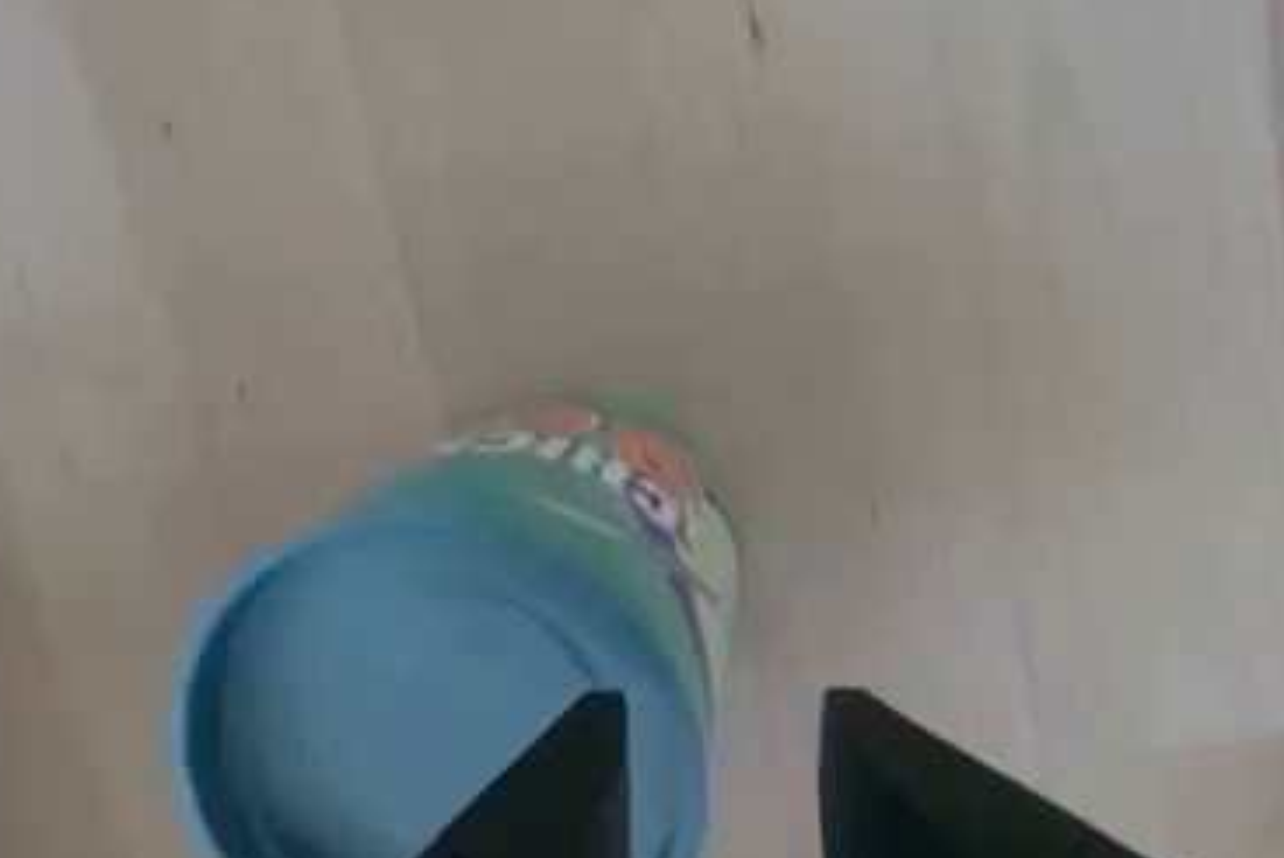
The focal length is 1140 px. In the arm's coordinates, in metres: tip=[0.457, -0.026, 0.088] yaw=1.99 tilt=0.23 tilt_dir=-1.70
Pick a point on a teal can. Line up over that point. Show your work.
Teal can: at (516, 586)
Where the gripper would land: (780, 528)
Error right in the picture ≈ -0.026 m
Error up in the picture ≈ 0.010 m (measured parallel to the ground, though from here the point appears below the landing spot)
Picture right, in the arm's axes = (cos(yaw), sin(yaw)) = (cos(1.99), sin(1.99)) = (-0.407, 0.913)
Picture up, in the arm's axes = (-sin(yaw), cos(yaw)) = (-0.913, -0.407)
Move = error right × picture right + error up × picture up = -0.026 × (-0.407, 0.913) + 0.010 × (-0.913, -0.407) = (0.001, -0.028) m
Target = tip + move = (0.457, -0.026) + (0.001, -0.028) = (0.458, -0.054) m
Length of the move = √(0.001² + (-0.028)²) = 0.028 m
Lined up already (within 0.02 m)? 0.028 ≥ 0.02, so no
